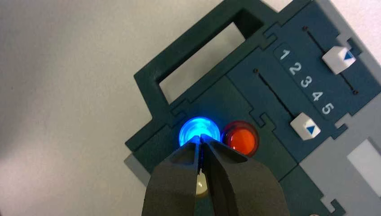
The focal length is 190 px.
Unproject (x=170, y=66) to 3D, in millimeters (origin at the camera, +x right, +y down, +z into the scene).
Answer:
(-15, -33, 154)

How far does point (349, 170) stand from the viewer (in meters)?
0.165

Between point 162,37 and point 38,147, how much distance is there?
0.206 m

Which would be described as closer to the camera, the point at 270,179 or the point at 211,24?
the point at 270,179

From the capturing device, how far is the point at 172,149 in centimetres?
15.5

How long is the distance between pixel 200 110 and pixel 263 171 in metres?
0.082

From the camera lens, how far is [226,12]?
156 millimetres

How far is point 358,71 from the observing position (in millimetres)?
163

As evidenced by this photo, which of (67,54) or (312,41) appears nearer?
(312,41)

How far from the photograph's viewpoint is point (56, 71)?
0.770 feet

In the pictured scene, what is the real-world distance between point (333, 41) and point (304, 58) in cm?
2.9

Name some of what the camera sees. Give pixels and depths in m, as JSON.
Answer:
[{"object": "glowing blue button", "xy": [198, 128], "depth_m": 0.150}]

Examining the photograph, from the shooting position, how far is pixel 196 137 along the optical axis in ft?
0.434

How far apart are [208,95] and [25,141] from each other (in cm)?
23.8

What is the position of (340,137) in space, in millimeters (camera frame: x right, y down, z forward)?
(131, 26, 164)

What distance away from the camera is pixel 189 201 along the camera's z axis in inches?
2.72

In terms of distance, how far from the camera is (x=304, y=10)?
6.26 inches

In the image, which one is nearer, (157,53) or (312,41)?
(312,41)
